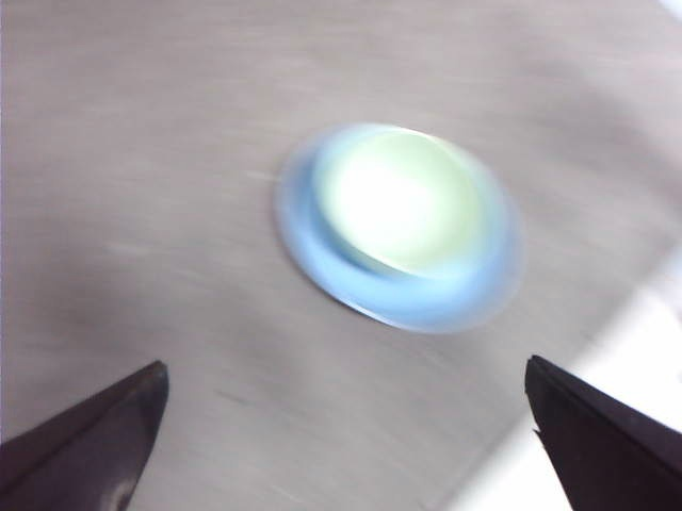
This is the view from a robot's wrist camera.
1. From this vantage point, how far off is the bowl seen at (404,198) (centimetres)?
It's roughly 41.6 centimetres from the lens.
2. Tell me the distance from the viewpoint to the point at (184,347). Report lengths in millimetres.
It's about 338 millimetres away.
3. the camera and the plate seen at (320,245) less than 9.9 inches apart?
No.
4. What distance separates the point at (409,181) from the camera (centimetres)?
Approximately 42.8 centimetres.
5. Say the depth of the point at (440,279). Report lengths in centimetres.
The camera is 41.8 centimetres from the point at (440,279).
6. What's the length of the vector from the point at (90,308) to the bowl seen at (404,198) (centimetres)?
I'd say 25.5 centimetres.
